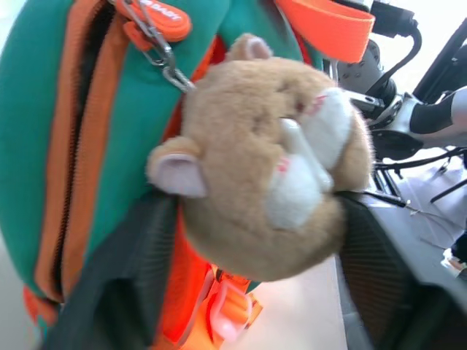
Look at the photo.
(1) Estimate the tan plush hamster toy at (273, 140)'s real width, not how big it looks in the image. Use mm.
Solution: 55 mm
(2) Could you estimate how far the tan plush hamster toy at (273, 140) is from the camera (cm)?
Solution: 8.1 cm
